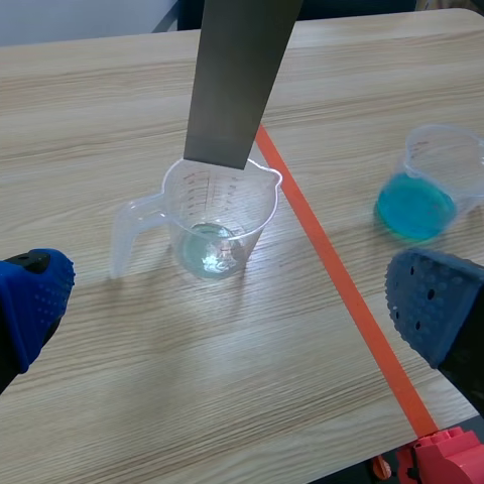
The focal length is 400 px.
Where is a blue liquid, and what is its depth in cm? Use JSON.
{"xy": [413, 207], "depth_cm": 38.6}
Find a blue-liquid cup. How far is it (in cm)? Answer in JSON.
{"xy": [450, 170], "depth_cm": 42.0}
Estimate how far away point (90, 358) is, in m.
0.328
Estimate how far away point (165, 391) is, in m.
0.319
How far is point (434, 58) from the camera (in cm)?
61.4
